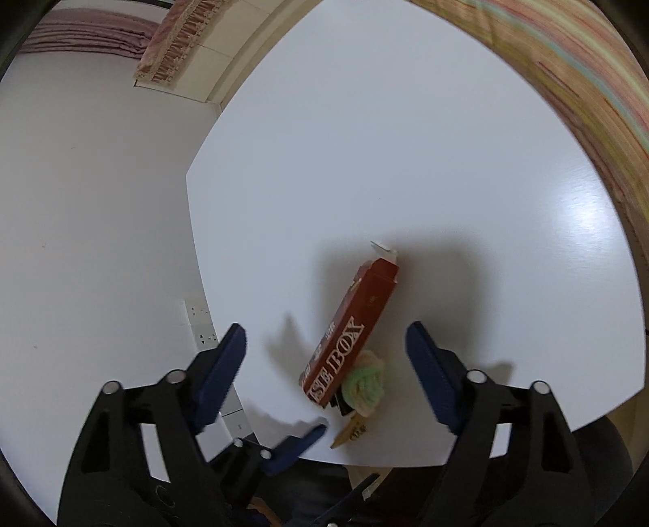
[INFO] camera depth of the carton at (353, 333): 4.3 in
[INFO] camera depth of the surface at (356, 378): 4.6 in
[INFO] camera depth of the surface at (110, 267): 19.2 in
